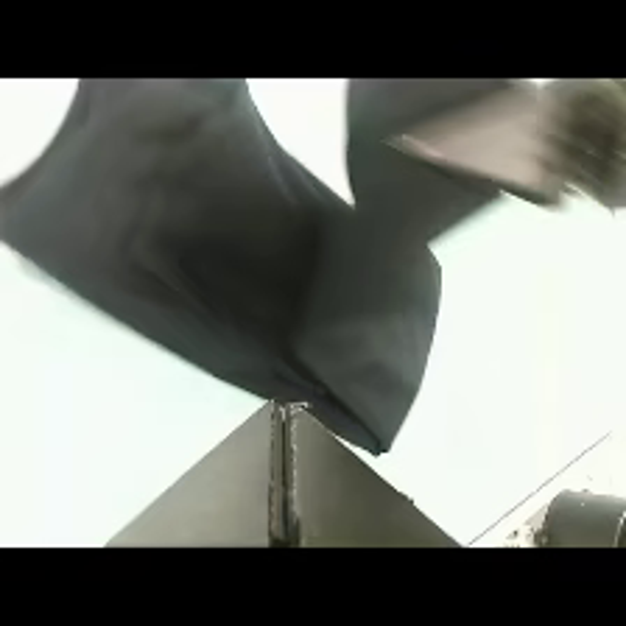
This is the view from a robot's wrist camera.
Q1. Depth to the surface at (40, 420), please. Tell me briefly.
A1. It's 37 centimetres away.

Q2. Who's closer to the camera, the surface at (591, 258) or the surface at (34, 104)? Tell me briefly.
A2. The surface at (34, 104), it seems.

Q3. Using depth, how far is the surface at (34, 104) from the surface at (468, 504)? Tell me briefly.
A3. Close to 48 centimetres.

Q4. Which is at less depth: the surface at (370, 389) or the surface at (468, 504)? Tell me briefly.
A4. Pretty sure it's the surface at (370, 389).

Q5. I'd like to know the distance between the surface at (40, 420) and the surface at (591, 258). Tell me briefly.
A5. roughly 66 centimetres

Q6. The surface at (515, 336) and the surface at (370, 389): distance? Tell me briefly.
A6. The distance is about 23 centimetres.

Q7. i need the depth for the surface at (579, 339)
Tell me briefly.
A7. Looks like 76 centimetres.

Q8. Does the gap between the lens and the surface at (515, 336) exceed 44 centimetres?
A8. Yep.

